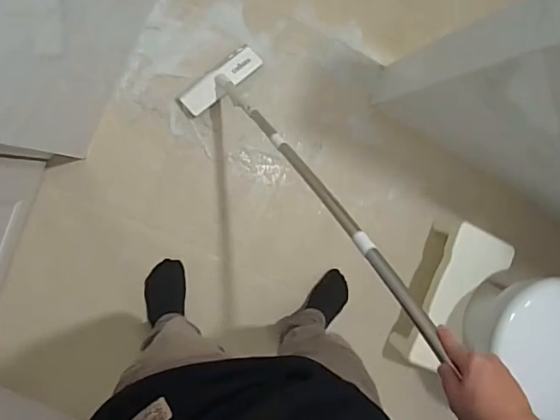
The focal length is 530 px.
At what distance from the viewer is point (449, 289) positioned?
4.265ft

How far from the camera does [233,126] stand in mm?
1330

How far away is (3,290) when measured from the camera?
4.074 feet

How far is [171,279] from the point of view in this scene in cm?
134.3

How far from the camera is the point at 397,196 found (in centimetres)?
143.5

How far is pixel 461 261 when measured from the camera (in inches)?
50.52

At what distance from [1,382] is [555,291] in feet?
4.926

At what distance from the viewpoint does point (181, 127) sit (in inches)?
51.86

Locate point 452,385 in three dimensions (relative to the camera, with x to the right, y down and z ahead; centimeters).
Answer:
(20.0, 18.5, 54.5)

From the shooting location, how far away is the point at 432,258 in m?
1.391

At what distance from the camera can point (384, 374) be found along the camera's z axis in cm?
142.4

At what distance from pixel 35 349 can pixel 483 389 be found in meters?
1.191

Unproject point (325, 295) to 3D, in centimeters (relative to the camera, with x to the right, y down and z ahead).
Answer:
(12.3, 22.4, 139.5)

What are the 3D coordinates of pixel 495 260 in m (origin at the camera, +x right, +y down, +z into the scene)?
(0.558, 0.109, 1.270)
